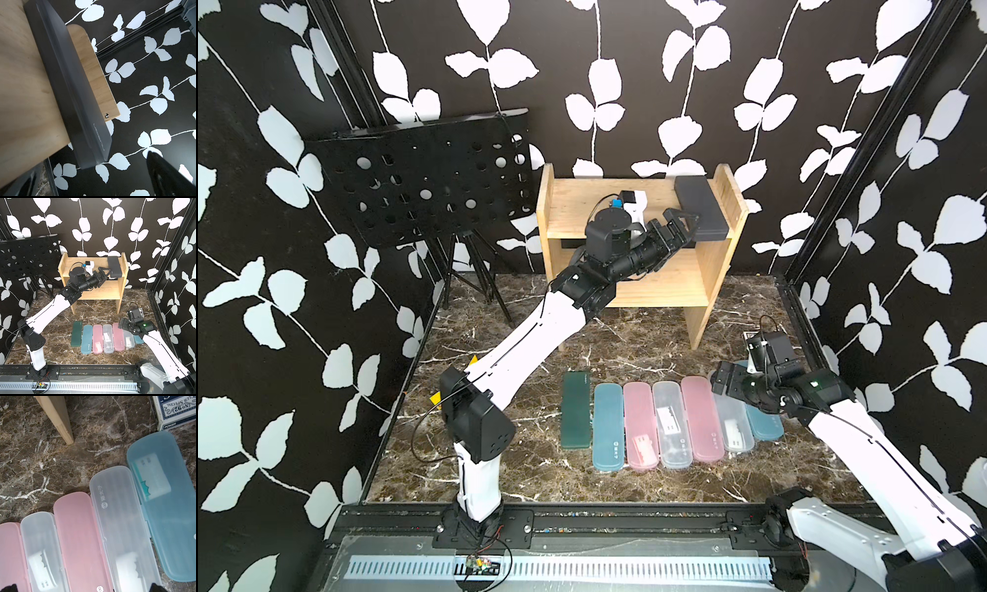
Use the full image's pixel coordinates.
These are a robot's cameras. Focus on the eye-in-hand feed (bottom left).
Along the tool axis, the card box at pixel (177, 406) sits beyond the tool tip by 7.7 inches.
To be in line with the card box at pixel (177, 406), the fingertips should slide 5.7 inches right.
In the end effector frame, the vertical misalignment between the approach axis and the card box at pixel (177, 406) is 5.2 inches up.
